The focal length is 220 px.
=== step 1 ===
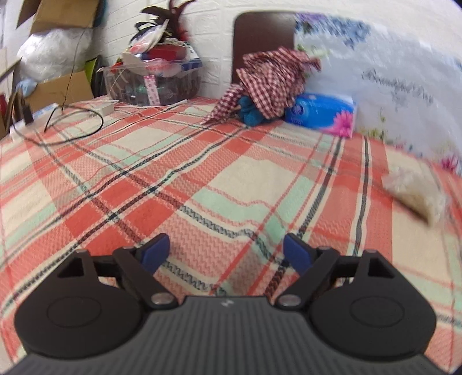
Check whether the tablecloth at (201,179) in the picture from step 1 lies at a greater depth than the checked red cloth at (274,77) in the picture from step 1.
no
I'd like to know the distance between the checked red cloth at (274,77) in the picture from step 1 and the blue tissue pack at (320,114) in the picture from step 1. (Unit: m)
0.105 metres
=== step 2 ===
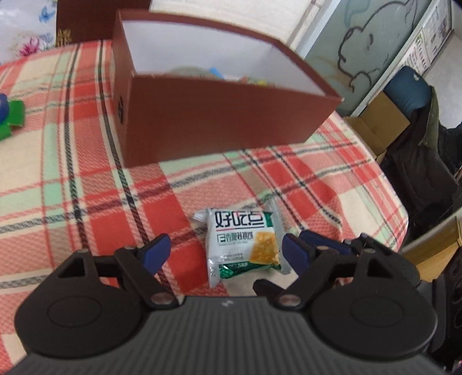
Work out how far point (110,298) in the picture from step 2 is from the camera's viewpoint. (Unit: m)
0.056 metres
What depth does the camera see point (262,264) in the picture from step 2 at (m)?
0.155 metres
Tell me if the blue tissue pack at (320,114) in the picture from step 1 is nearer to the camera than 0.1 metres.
no
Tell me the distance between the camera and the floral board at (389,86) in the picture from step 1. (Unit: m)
0.302 metres
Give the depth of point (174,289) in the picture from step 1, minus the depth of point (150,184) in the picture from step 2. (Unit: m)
-0.074 metres
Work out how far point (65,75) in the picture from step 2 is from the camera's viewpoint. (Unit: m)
0.230 metres
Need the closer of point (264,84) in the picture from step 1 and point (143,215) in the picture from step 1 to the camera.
point (143,215) in the picture from step 1
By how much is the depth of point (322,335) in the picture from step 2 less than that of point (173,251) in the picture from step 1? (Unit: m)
0.101 metres
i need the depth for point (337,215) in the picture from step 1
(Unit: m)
0.177 metres
